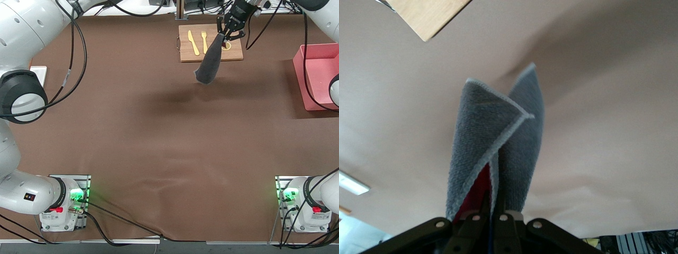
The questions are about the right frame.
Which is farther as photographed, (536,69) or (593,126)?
(593,126)

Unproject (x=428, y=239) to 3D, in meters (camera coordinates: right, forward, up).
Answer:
(-0.040, 0.100, -0.055)

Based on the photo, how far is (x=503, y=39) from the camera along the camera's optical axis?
1.133 ft

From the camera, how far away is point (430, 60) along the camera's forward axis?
39.5cm

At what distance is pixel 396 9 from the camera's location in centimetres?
33.3

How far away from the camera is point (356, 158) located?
0.69m

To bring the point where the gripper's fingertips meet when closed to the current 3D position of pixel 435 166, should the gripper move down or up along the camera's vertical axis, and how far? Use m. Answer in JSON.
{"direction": "down", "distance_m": 0.062}

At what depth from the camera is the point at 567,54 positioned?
1.133ft

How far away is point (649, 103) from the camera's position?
1.245 feet

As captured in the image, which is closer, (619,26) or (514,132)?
(514,132)

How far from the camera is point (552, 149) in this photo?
0.51 meters

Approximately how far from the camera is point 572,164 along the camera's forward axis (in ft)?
1.74

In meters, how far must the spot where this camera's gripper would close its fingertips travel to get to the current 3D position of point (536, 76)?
0.27

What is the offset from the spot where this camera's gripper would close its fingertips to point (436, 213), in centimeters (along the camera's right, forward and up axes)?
(-31.0, 73.1, -31.5)

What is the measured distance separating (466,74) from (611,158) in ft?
1.26

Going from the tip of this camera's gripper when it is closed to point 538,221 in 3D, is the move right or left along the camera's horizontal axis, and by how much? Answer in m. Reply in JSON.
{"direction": "right", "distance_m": 0.026}

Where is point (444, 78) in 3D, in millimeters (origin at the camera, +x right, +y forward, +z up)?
(-134, 418, 101)

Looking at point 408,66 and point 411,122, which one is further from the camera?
point 411,122

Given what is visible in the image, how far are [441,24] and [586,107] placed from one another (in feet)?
1.01

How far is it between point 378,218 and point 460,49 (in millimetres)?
1118

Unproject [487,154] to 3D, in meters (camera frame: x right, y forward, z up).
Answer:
(-0.017, 0.157, -0.021)

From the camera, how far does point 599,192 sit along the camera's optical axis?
59.4 cm

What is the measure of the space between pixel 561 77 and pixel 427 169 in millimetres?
519

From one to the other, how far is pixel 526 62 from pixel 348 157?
709mm

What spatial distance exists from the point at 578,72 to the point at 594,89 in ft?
0.16

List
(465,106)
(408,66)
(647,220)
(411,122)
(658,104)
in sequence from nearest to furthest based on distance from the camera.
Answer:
(465,106) < (658,104) < (408,66) < (411,122) < (647,220)

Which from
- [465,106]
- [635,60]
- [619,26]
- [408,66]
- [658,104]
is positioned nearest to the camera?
[465,106]
